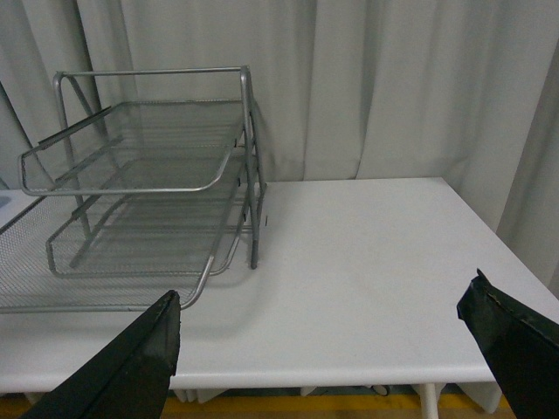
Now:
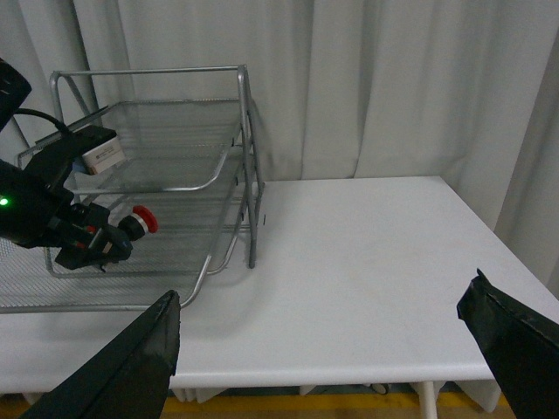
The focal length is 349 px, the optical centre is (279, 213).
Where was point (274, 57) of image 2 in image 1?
[277, 58]
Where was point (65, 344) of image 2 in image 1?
[68, 344]
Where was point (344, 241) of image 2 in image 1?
[346, 242]
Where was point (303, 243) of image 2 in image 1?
[305, 244]
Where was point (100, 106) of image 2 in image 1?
[103, 106]
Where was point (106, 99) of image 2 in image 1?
[109, 99]
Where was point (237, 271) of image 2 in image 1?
[239, 272]
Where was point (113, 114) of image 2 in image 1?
[116, 115]
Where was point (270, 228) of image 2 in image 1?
[272, 229]
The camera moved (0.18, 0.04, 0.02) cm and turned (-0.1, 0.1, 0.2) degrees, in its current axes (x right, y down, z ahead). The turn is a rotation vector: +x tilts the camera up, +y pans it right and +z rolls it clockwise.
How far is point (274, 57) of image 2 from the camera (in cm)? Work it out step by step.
Match in image 1: (277, 58)
Lens distortion: small
With the camera's turn undone = (277, 58) rotated by (0.1, -0.1, -0.2) degrees = (276, 57)
Disparity in x = 276 − 274 = 2 px, too small to triangulate
Depth ≈ 61.8 cm
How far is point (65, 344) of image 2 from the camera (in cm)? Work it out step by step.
Match in image 1: (68, 344)
Lens distortion: small
With the camera's turn undone = (68, 344) rotated by (0.1, -0.1, -0.2) degrees = (68, 344)
Disparity in x = 68 − 65 = 3 px, too small to triangulate
Depth ≈ 41.2 cm
